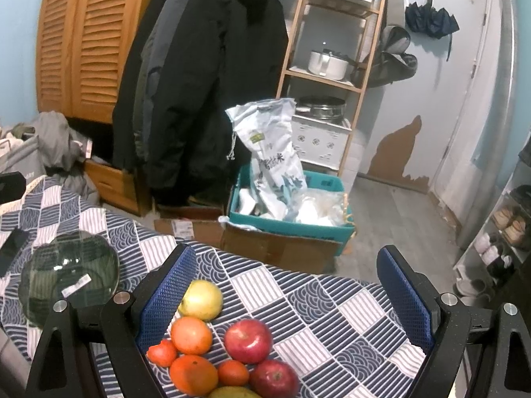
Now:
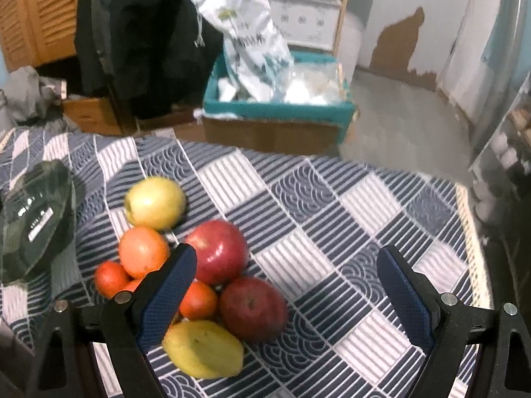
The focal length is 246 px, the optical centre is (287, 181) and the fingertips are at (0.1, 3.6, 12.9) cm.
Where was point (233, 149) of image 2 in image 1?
[259, 264]
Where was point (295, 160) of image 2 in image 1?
[307, 277]
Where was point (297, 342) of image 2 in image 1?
out of view
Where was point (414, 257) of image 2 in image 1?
[391, 350]
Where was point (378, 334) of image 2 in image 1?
out of view
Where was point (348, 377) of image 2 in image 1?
out of view
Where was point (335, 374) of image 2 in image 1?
out of view
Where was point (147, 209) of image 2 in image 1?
[198, 306]
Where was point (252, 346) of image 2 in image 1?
out of view
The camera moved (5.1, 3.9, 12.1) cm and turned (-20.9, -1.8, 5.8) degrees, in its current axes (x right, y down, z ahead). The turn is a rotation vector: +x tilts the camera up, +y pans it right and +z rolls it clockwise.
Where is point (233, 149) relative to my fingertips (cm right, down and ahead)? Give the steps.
Match in image 1: (259, 264)
Lens distortion: small
With the camera's turn undone = (259, 264) rotated by (20.9, 1.8, -5.8) degrees = (272, 173)
Disparity in x = 272 - 233 = 39 px
Pixels from centre = 272 - 287 = -15 px
Depth = (focal length * move right - pixels from centre * move ahead) / disparity = (246 * 5.1 - (-15) * 12.1) / 39 = (1254.6 - (-181.5)) / 39 = 1436.1 / 39 = 36.8 cm
Right of the camera ≈ -8.3 cm
Down from the camera ≈ -4.9 cm
Offset = (right, down, depth) - fingertips = (-8.3, -4.9, 36.8) - (0.1, 3.6, 12.9) = (-8.4, -8.5, 23.9) cm
Between the fingers? no
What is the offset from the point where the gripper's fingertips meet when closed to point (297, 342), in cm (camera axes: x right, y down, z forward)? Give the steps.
Match in image 1: out of view, so can't triangulate
Depth ≈ 23.3 cm
Right of the camera ≈ 1.1 cm
Down from the camera ≈ 18.0 cm
Offset = (right, down, depth) - fingertips = (1.1, 18.0, 23.3) - (0.1, 3.6, 12.9) = (1.0, 14.4, 10.4) cm
Between the fingers? no
